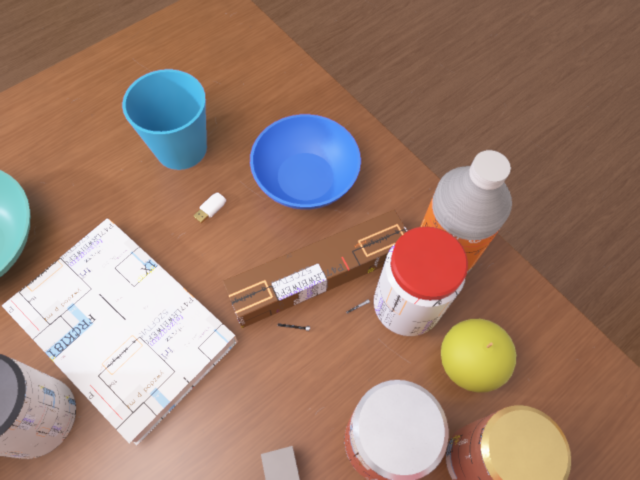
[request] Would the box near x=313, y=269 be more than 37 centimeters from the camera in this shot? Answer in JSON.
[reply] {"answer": true}
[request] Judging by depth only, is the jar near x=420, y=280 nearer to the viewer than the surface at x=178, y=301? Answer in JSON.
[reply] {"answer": true}
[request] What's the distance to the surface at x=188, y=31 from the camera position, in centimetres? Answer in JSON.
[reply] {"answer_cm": 73.1}
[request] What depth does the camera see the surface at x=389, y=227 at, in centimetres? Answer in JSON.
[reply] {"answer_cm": 56.6}
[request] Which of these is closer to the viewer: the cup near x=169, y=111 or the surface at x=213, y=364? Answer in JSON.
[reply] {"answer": "surface at x=213, y=364"}
